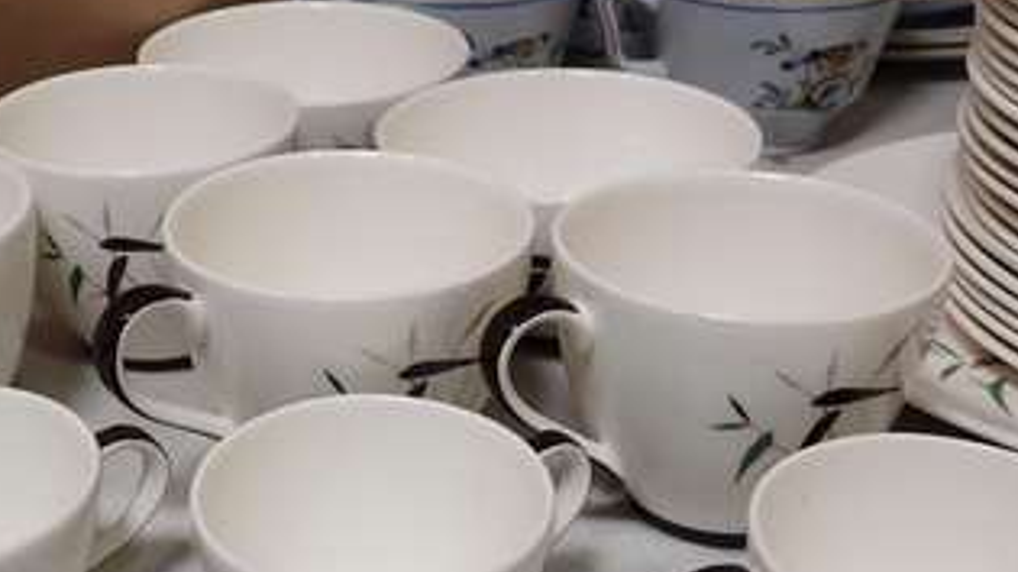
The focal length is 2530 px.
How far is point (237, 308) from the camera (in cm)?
58.8
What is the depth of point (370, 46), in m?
0.784
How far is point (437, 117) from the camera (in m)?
0.721
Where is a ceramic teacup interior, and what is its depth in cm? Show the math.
Location: (751, 247)
Opposite edges: (557, 231), (948, 260)
Size in pixels = sqrt((948 - 557)^2 + (260 - 231)^2) = 392 px
Real size ≈ 10.0 cm
Depth = focal length * real size / size in pixels = 2530 * 10.0 / 392 = 64.5 cm
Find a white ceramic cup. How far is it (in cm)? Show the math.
Location: (725, 328)
Opposite edges: (496, 392), (951, 263)
Size in pixels = sqrt((951 - 496)^2 + (392 - 263)^2) = 473 px
Real size ≈ 11.0 cm
Depth = focal length * real size / size in pixels = 2530 * 11.0 / 473 = 58.8 cm
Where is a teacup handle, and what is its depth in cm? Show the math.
Location: (509, 344)
Opposite edges: (509, 302), (615, 476)
Size in pixels = sqrt((615 - 509)^2 + (476 - 302)^2) = 204 px
Real size ≈ 4.7 cm
Depth = focal length * real size / size in pixels = 2530 * 4.7 / 204 = 58.3 cm
